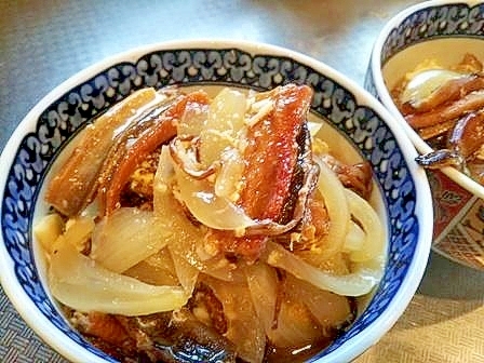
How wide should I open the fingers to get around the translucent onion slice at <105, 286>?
1.4 cm
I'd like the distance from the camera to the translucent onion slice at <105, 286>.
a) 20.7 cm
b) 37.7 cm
b
